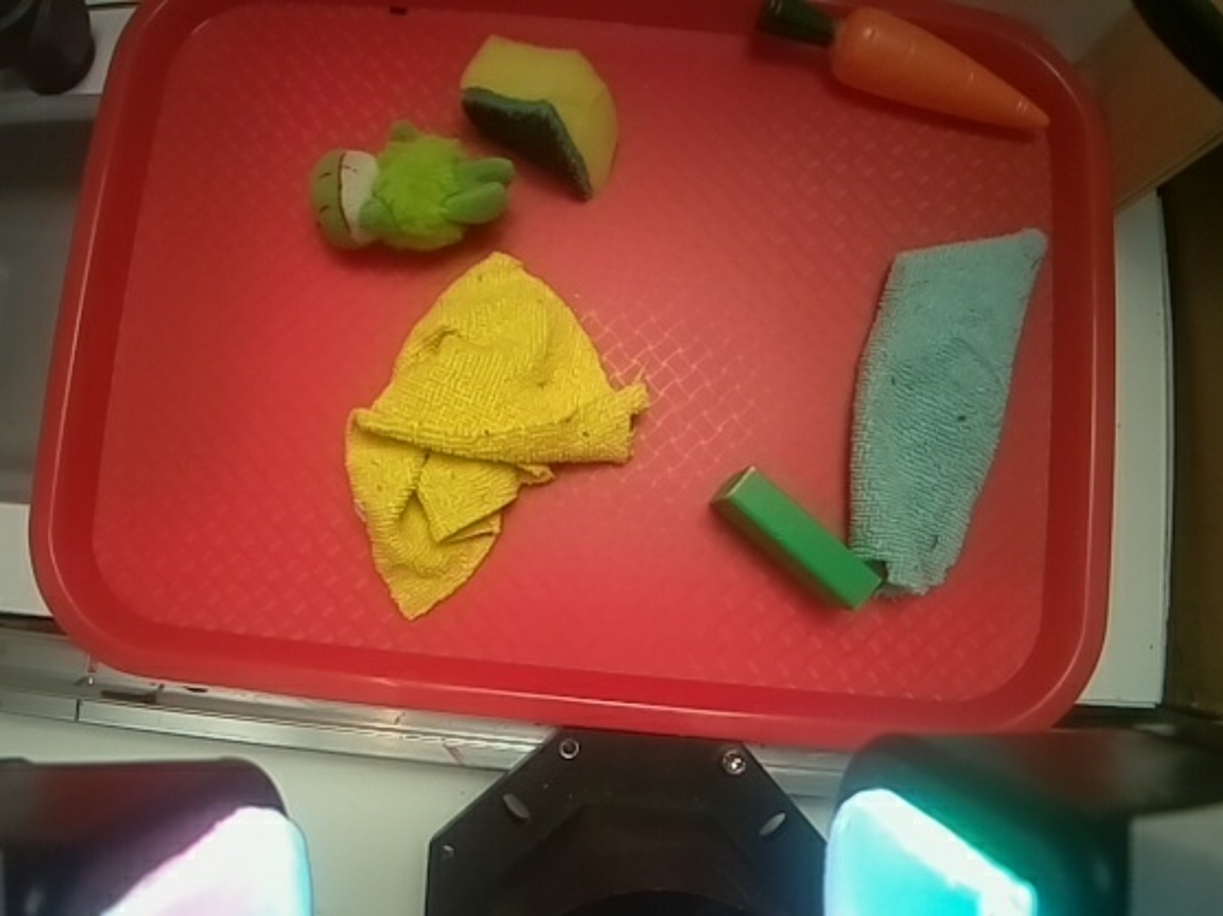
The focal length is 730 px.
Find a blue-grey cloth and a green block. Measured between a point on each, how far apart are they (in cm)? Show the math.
Blue-grey cloth: pixel (943, 406), depth ≈ 26.7 cm
Green block: pixel (794, 537), depth ≈ 25.3 cm
Difference across the image ≈ 8.0 cm
Depth difference = 26.7 - 25.3 = 1.4 cm
Total distance = √(difference across the image² + depth difference²) = √(8.0² + 1.4²) = 8.1 cm
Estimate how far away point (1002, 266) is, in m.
0.27
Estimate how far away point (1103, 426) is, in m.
0.26
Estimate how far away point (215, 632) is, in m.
0.29
